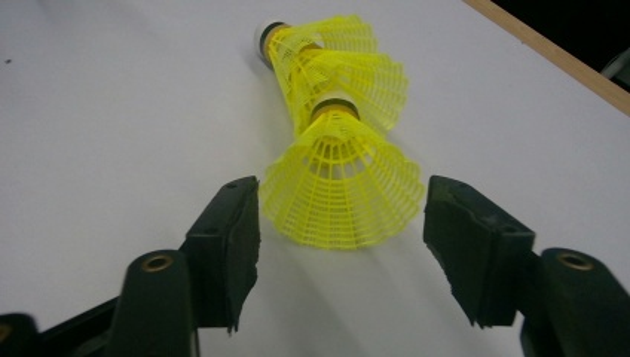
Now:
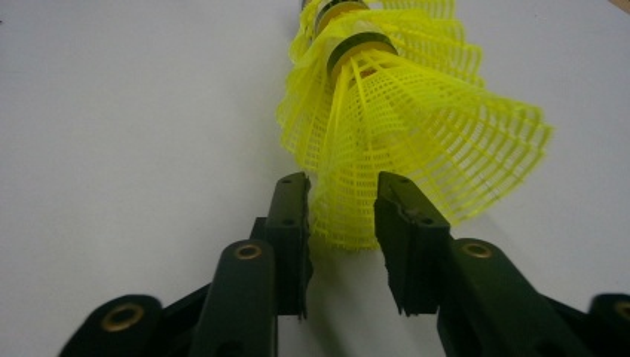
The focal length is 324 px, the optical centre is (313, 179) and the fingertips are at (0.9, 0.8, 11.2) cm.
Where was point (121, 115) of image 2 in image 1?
[116, 121]
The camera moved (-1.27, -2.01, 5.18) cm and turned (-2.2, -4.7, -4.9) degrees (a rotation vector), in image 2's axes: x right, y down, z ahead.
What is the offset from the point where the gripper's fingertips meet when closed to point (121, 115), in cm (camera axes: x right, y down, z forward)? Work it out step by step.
Match in image 1: (116, 121)
Lens distortion: small
Without the rotation = (116, 121) rotated by (2.2, 4.7, 4.9) degrees = (155, 96)
Disparity in x = 155 − 121 = 34 px
Pixels from centre = 155 − 313 = -158 px
Depth = (focal length × move right − pixels from centre × move ahead) ÷ disparity = (324 × (-1.27) − (-158) × 5.18) ÷ 34 = (-411.48 − (-818.44)) ÷ 34 = 406.96 ÷ 34 = 12.0 cm
Right of the camera = (x − centre x) × depth ÷ focal length = (121 − 313) × 12.0 ÷ 324 = -7.1 cm
Down from the camera = (y − centre y) × depth ÷ focal length = (115 − 179) × 12.0 ÷ 324 = -2.4 cm
Offset = (right, down, depth) − fingertips = (-7.1, -2.4, 12.0) − (0.9, 0.8, 11.2) = (-8.0, -3.2, 0.8) cm
Between the fingers? no
